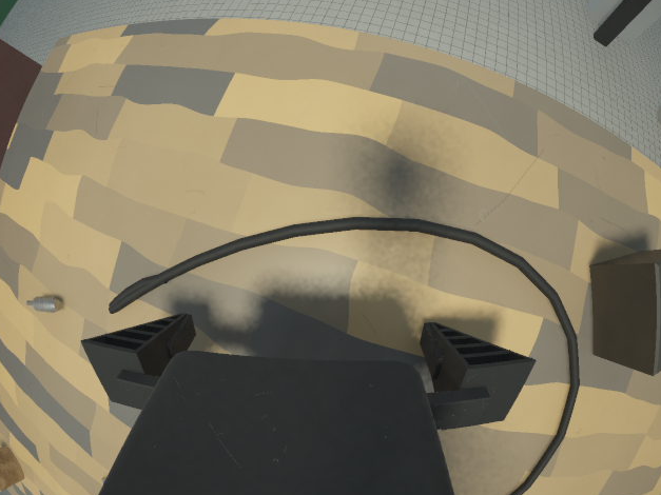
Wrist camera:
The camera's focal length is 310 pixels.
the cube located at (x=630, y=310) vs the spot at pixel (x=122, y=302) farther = The spot at pixel (x=122, y=302).
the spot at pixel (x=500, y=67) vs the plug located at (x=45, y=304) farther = The spot at pixel (x=500, y=67).
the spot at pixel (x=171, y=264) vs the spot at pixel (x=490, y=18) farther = The spot at pixel (x=490, y=18).
